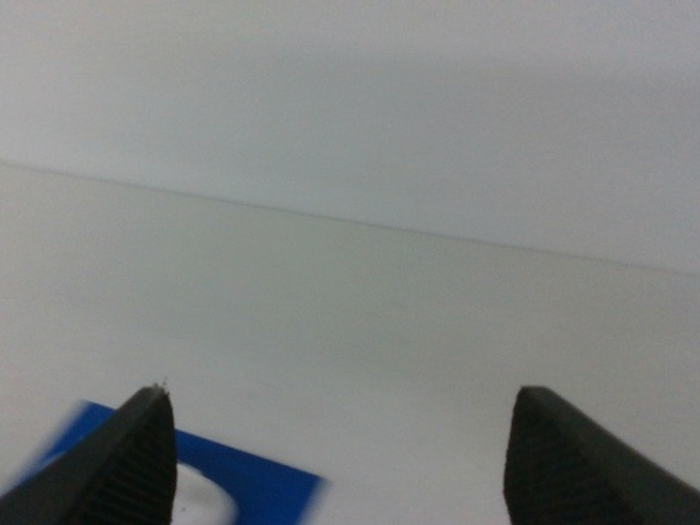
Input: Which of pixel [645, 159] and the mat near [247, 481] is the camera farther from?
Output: My answer is pixel [645, 159].
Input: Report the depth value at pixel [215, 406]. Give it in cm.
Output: It's 48.5 centimetres away.
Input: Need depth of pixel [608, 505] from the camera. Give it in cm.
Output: 8.6 centimetres from the camera.
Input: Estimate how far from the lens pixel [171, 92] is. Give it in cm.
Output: I'd estimate 62.9 centimetres.
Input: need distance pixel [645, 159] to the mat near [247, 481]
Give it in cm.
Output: My estimate is 39.4 centimetres.
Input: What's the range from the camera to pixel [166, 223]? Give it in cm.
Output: Looks like 64.4 centimetres.
